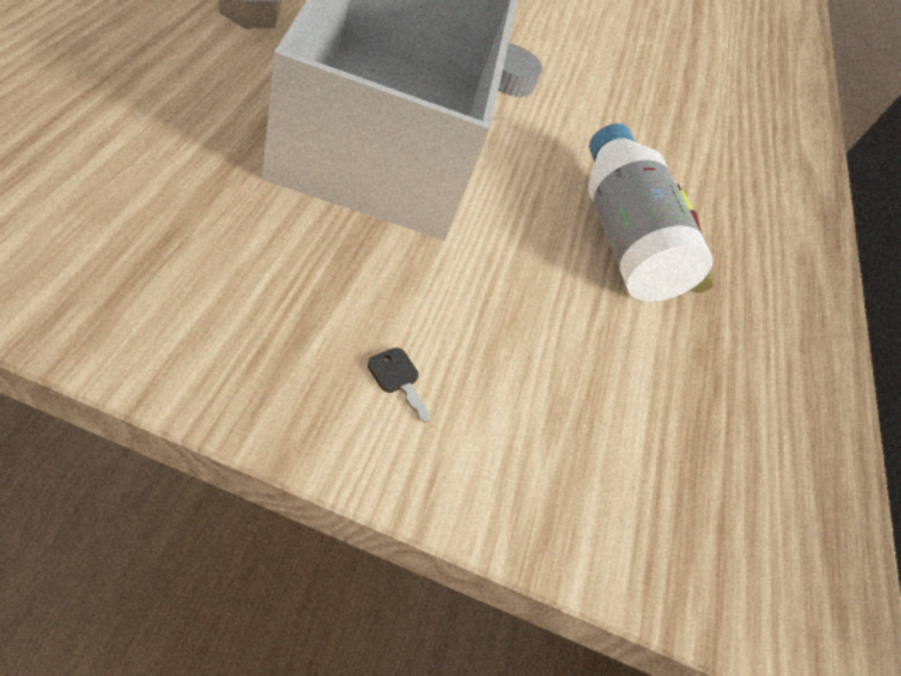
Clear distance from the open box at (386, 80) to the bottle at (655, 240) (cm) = 8
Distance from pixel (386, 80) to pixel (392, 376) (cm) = 24
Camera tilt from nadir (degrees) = 40
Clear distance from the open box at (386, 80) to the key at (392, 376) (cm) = 9
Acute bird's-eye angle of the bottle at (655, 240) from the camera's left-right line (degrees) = 80
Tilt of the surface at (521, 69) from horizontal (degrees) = 1
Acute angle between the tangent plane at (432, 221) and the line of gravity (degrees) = 0
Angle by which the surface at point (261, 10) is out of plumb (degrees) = 0
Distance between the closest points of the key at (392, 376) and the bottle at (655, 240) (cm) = 15
